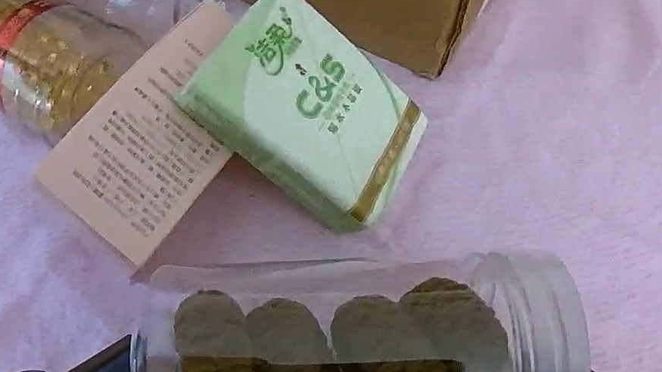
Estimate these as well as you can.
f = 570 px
In a mirror-image copy of this photo, is the green tissue pack to the right or left of the pink leaflet?
A. right
B. left
Answer: B
To push the pink leaflet toward the green tissue pack, which side of the pink leaflet does my hand go on, right or left, from the camera's view?
A. left
B. right
Answer: A
